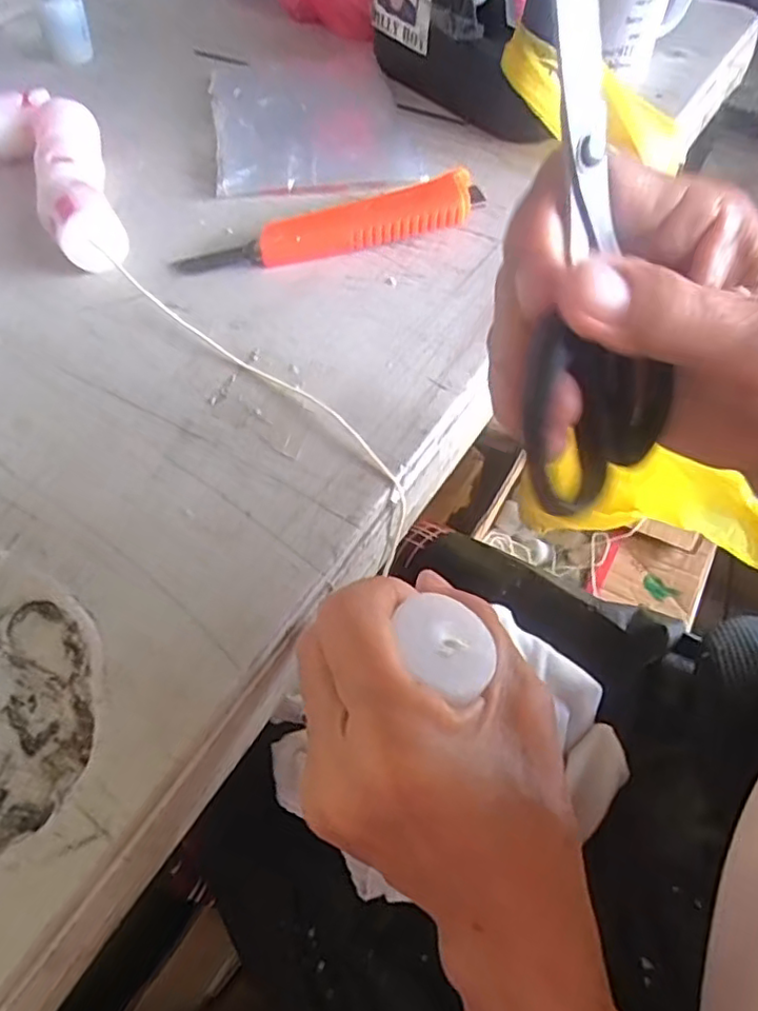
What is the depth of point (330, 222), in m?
0.35
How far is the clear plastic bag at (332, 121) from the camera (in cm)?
47.0
